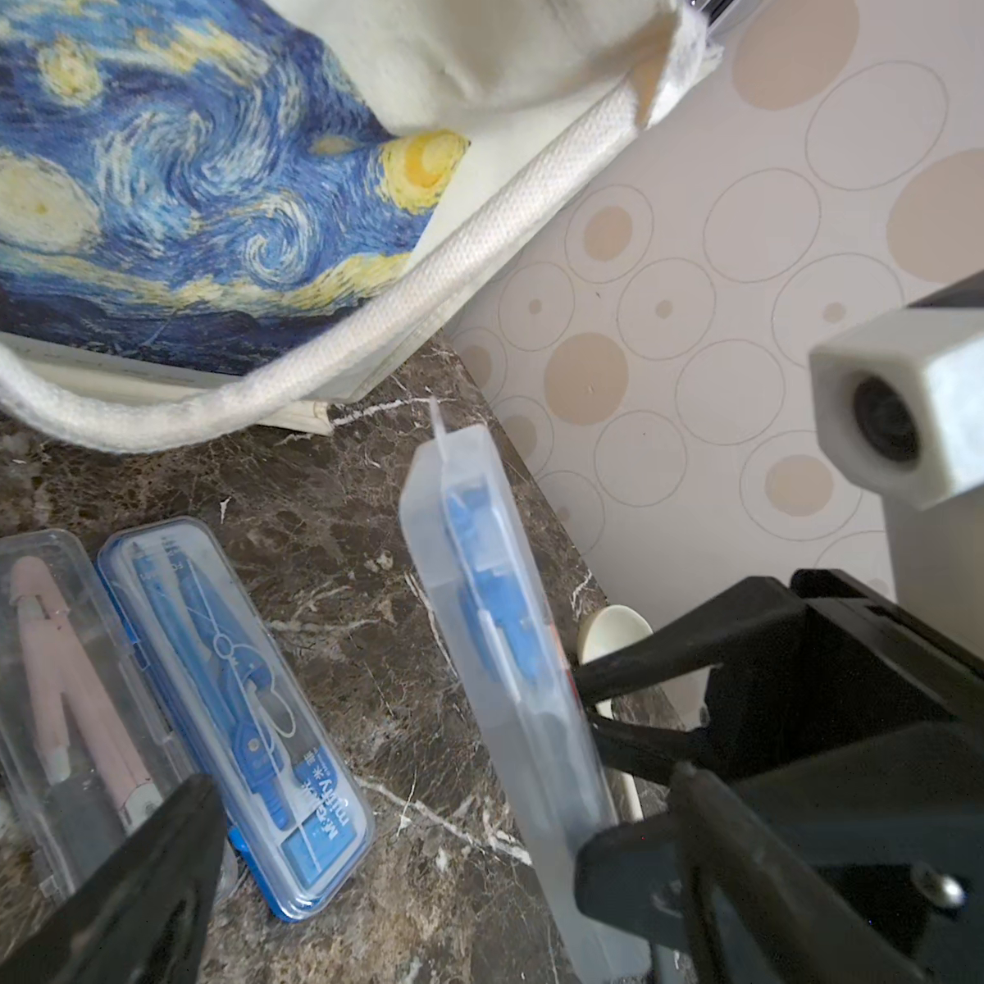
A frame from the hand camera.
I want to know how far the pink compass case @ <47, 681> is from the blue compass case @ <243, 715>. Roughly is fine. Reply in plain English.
That's roughly 3 in.
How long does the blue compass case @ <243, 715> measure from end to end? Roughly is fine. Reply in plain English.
Maybe 6 in.
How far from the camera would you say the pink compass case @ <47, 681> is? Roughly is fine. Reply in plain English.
The depth is 7 in.
